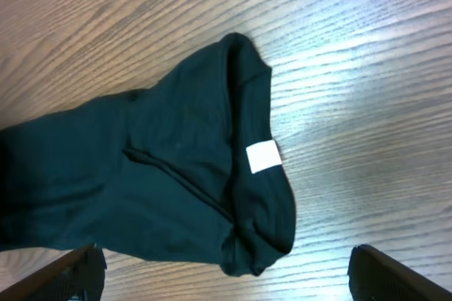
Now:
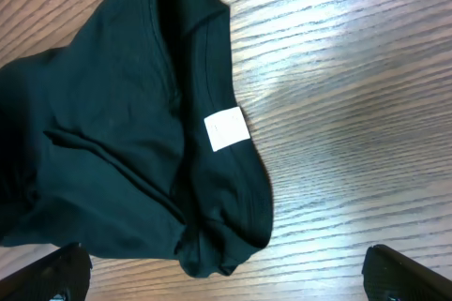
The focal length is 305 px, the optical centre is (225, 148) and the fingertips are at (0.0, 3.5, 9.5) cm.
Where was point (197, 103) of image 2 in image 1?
[242, 136]
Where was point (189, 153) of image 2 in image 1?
[234, 173]
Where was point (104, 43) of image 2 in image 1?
[180, 89]
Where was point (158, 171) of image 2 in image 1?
[211, 184]
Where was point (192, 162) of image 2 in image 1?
[234, 181]
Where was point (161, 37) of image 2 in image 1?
[226, 88]
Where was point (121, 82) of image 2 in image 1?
[192, 117]
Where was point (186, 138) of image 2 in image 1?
[233, 161]
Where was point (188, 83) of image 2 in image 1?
[237, 121]
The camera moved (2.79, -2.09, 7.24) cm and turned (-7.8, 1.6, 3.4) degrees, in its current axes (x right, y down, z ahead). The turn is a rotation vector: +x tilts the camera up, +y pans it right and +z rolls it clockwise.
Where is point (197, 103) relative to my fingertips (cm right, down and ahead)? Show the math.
Match in image 1: (242, 136)
Lens distortion: small
Corrected for the turn = (242, 136) rotated by (7.8, -1.6, -3.4) degrees = (232, 93)
Shift in x = 232 - 197 = 35 px
Pixels from centre = 232 - 225 = 7 px
Depth = (focal length * move right - pixels from centre * move ahead) / shift = (305 * 2.79 - 7 * 7.24) / 35 = (850.95 - 50.68) / 35 = 800.27 / 35 = 22.9 cm
Right of the camera = (x - centre x) * depth / focal length = (197 - 225) * 22.9 / 305 = -2.1 cm
Down from the camera = (y - centre y) * depth / focal length = (103 - 148) * 22.9 / 305 = -3.4 cm
Offset = (right, down, depth) - fingertips = (-2.1, -3.4, 22.9) - (0.0, 3.5, 9.5) = (-2.1, -6.9, 13.4) cm
Between the fingers? no
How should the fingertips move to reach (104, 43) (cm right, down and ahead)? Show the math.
Match in image 1: (180, 89)
Lens distortion: small
Corrected for the turn = (180, 89) rotated by (7.8, -1.6, -3.4) degrees = (165, 47)
Shift in x = 165 - 104 = 61 px
Pixels from centre = 165 - 225 = -60 px
Depth = (focal length * move right - pixels from centre * move ahead) / shift = (305 * 2.79 - (-60) * 7.24) / 61 = (850.95 - (-434.4)) / 61 = 1285.35 / 61 = 21.1 cm
Right of the camera = (x - centre x) * depth / focal length = (104 - 225) * 21.1 / 305 = -8.4 cm
Down from the camera = (y - centre y) * depth / focal length = (43 - 148) * 21.1 / 305 = -7.3 cm
Offset = (right, down, depth) - fingertips = (-8.4, -7.3, 21.1) - (0.0, 3.5, 9.5) = (-8.4, -10.8, 11.6) cm
Between the fingers? no
